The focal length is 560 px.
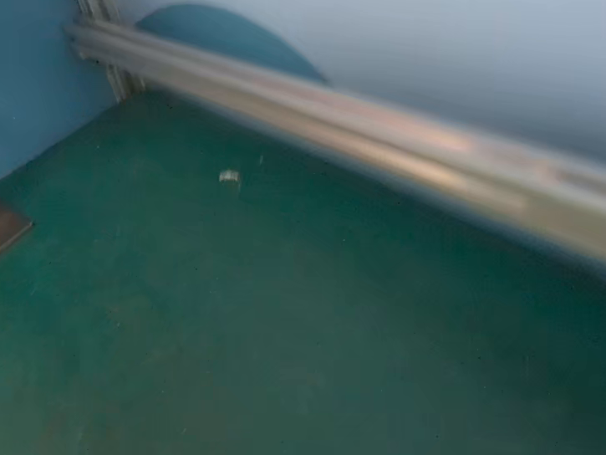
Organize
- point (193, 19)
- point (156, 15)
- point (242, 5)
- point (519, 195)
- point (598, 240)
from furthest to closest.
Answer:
point (156, 15), point (193, 19), point (242, 5), point (519, 195), point (598, 240)

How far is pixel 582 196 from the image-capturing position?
0.334 meters

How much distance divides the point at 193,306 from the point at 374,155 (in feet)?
0.565

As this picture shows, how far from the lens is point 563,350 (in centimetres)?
36.2

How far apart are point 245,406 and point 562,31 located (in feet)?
0.910

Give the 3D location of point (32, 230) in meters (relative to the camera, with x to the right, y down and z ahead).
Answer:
(-0.287, 0.002, 0.555)

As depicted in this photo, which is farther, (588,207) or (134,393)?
(134,393)

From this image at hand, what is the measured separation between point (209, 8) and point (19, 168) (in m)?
0.301

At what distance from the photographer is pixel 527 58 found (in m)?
0.382

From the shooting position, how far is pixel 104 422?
1.196 feet

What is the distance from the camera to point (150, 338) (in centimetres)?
41.8

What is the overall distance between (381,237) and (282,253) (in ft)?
0.255

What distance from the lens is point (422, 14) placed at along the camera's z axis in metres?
0.416

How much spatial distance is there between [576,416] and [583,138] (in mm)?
155

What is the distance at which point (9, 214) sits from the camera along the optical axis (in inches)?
22.71

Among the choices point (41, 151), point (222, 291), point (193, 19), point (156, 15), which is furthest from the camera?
point (41, 151)

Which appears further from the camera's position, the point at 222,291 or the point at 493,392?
the point at 222,291

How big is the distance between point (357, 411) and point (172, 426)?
4.71 inches

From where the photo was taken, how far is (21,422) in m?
0.373

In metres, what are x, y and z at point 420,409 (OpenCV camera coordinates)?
(0.067, 0.101, 0.344)

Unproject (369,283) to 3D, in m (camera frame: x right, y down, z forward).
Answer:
(0.045, 0.040, 0.426)

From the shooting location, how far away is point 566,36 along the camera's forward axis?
0.361m

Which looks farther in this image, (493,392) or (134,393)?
(134,393)
